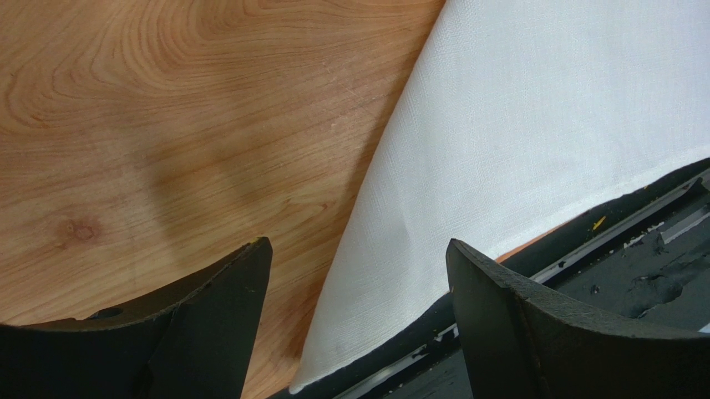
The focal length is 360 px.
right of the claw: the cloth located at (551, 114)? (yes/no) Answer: yes
